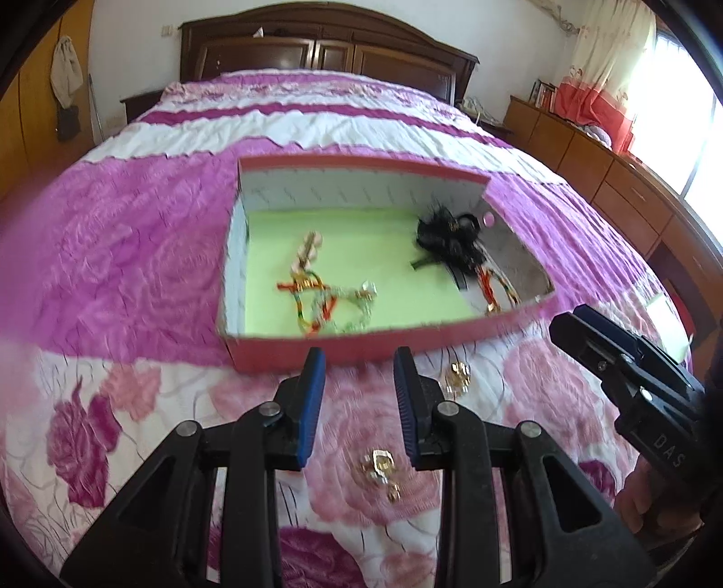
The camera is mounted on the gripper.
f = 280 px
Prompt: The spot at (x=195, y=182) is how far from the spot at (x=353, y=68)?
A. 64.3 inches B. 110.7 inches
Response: A

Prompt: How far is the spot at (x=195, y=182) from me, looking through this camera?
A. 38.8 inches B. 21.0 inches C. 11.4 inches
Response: C

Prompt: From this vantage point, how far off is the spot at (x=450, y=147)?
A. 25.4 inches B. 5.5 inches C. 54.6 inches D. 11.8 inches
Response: A

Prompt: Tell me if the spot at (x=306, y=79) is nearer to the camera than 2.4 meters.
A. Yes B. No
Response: A

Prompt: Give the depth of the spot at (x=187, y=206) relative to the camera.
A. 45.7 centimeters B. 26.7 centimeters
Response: B

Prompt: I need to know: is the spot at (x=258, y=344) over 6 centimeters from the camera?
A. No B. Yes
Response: B

